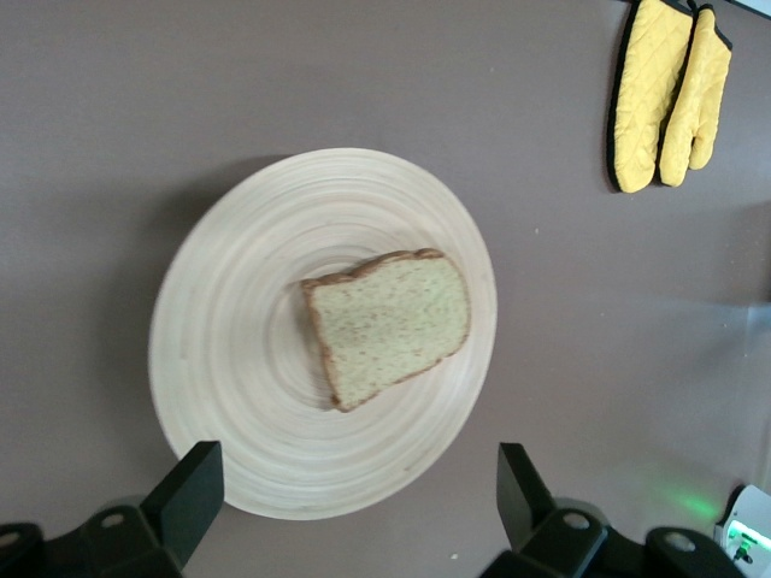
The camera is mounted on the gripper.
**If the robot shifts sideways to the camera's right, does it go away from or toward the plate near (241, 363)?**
away from

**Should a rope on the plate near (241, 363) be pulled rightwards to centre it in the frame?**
yes

